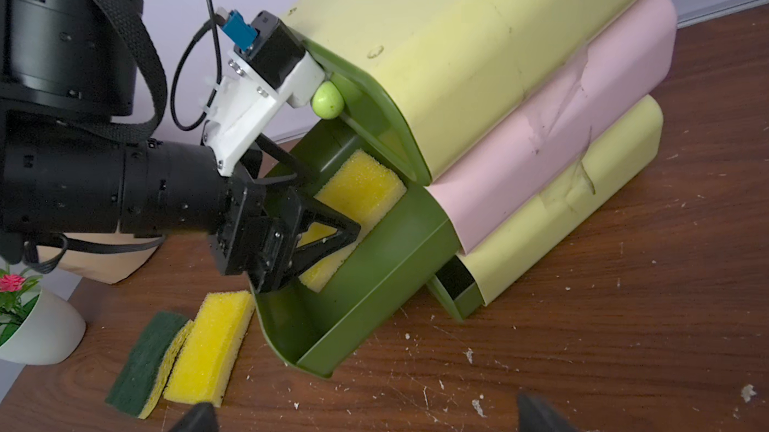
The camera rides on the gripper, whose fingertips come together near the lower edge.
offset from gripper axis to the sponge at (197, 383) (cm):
16.7 to the left, 24.2 down
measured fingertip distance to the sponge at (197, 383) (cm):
36.1
